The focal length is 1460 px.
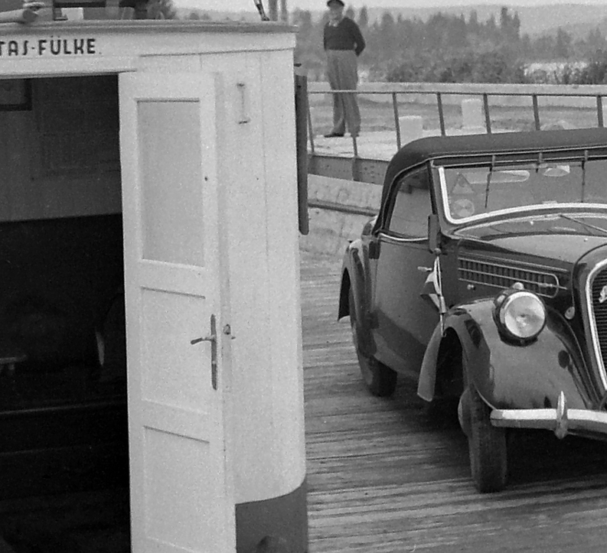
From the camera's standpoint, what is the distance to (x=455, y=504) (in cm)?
790

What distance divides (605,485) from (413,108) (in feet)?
75.3

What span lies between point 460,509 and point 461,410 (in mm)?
560

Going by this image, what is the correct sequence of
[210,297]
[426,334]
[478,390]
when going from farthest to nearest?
1. [426,334]
2. [478,390]
3. [210,297]

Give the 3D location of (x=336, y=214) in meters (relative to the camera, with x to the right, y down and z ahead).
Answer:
(0.41, -0.77, 18.19)

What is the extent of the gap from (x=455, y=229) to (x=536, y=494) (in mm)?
1857

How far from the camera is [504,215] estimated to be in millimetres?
9084

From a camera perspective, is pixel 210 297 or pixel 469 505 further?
pixel 469 505

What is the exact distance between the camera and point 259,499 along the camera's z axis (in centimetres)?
678

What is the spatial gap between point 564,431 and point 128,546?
2516 millimetres

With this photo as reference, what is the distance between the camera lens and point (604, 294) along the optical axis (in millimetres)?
7823

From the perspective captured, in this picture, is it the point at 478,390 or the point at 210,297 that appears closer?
the point at 210,297

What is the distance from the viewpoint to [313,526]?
302 inches

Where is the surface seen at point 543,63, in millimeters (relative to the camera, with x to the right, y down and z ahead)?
(7205, -6409, 43323)

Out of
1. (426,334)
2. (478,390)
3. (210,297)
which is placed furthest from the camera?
(426,334)

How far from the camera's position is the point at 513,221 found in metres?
9.06

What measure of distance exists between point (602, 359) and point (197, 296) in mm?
2585

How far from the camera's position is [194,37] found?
646 cm

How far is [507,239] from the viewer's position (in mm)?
8749

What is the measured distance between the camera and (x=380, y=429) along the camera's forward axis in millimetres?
9608

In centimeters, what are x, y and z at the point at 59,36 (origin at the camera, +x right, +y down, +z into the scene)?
(-105, -104, 637)

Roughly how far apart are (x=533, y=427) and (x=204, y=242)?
7.53 feet
